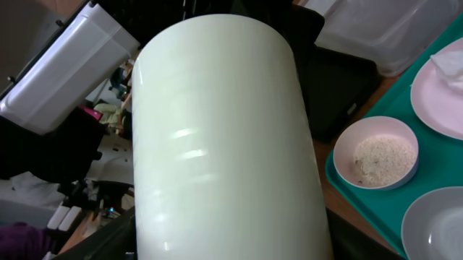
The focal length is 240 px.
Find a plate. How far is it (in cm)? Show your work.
Location: (436, 100)
Edges: (424, 121), (454, 90)
Size in pixels = √((454 − 424)² + (121 − 90)²) = 43 px
Real size ≈ 6.5 cm
Depth = focal length × real size ÷ size in pixels = 240 × 6.5 ÷ 43 = 36.3 cm
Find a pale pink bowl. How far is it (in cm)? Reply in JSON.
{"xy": [375, 126], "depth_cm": 38.6}
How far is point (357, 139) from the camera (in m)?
0.408
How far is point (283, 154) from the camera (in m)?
0.071
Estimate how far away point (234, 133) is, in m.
0.068
